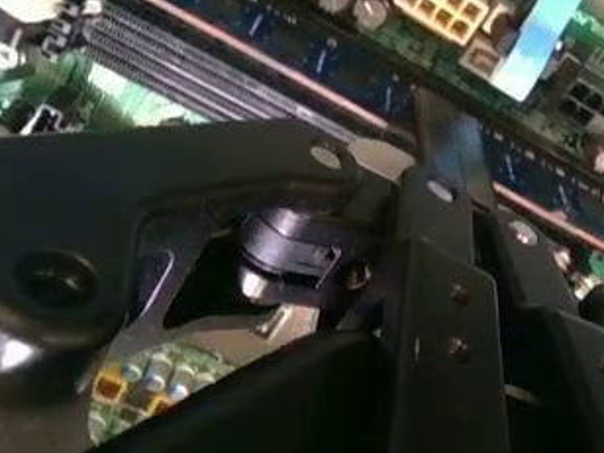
What's the distance to the spot at pixel (169, 202) from the camera position? 0.090m
What's the depth to the spot at pixel (516, 185)? 0.165m
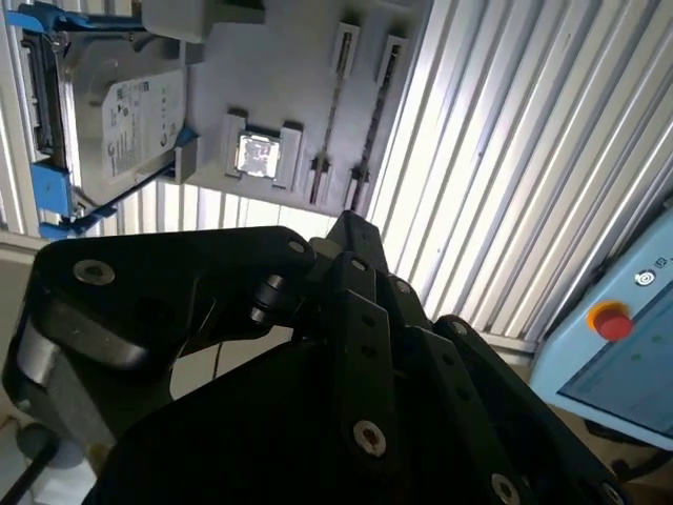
What's the distance to the spot at pixel (166, 96) from the camera position? 0.303m
What's the depth to the spot at pixel (413, 223)? 0.394m
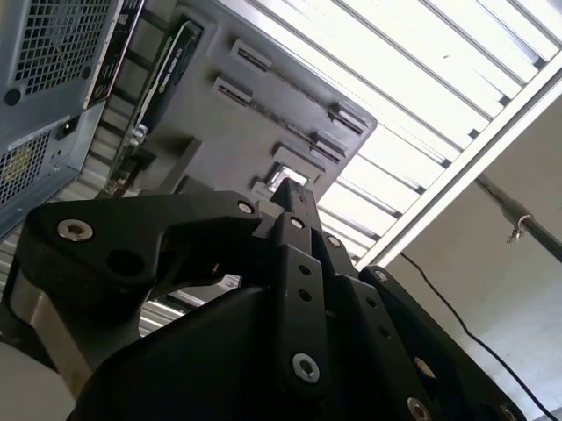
What's the distance to the spot at pixel (31, 113) from the camera position? 0.220m
What's the depth to the spot at pixel (143, 69)? 0.331m
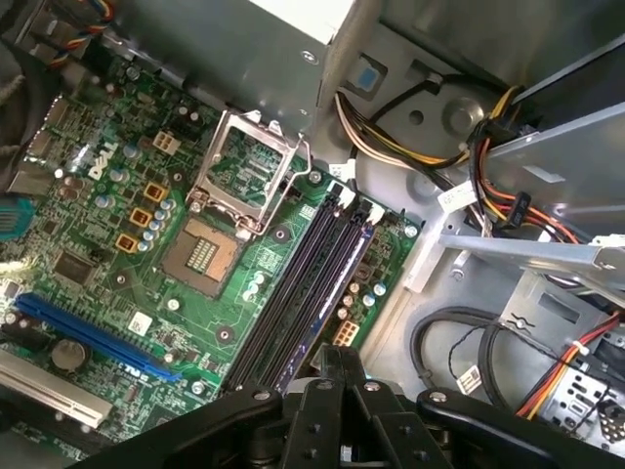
What's the distance to the spot at pixel (515, 210) from the camera position? 0.231m
What's the depth to the spot at pixel (55, 271)? 0.242m
